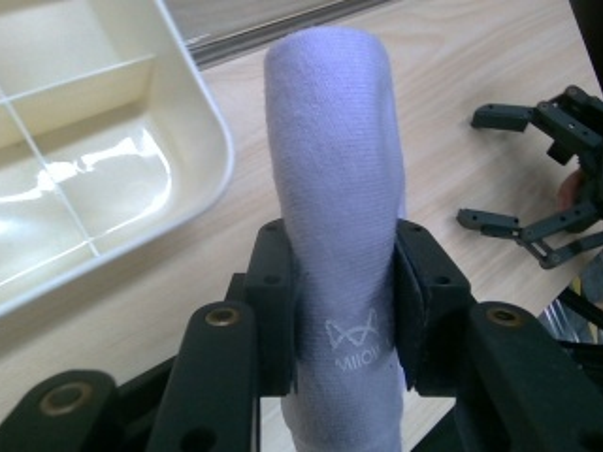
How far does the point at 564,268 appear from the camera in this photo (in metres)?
0.36

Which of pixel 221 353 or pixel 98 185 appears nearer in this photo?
pixel 221 353

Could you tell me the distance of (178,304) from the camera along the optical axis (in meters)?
0.21

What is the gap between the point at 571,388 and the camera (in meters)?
0.05

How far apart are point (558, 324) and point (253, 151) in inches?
64.20

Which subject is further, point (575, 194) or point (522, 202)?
point (522, 202)

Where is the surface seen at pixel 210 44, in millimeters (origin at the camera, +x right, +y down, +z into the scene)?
(-52, -103, 231)

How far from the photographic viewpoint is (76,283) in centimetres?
19.4

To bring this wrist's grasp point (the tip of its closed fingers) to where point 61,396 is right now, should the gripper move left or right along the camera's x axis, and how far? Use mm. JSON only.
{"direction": "left", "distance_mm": 43}

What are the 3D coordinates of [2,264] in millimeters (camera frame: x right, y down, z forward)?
(-132, 17, 180)

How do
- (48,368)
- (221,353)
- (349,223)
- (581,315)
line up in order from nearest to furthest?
(221,353)
(349,223)
(48,368)
(581,315)

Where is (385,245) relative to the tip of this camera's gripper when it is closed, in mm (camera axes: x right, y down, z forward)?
(8, -3, -24)

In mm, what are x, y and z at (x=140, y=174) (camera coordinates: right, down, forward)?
(-82, -26, 207)

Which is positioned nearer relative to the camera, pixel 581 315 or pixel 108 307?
pixel 108 307

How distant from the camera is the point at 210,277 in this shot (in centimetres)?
22.3

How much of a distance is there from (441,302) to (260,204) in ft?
0.57

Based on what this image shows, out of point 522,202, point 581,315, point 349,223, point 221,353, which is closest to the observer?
point 221,353

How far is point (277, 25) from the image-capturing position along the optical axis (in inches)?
9.89

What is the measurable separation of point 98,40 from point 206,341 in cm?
19.8

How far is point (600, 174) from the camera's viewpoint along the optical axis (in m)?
0.27

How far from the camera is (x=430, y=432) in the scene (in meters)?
0.30

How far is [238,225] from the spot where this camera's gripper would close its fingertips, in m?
0.13

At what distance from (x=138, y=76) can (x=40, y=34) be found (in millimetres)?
59

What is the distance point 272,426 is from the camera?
23.3 cm

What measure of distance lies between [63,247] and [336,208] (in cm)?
16.0

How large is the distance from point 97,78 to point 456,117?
25.7 centimetres

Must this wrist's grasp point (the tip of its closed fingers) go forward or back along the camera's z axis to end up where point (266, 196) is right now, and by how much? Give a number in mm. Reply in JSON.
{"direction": "forward", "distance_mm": 128}
